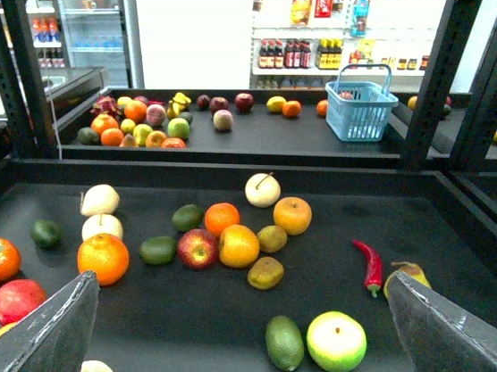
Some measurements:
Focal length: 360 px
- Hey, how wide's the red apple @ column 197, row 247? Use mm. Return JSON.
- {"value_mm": 79}
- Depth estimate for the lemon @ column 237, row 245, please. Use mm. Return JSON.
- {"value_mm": 693}
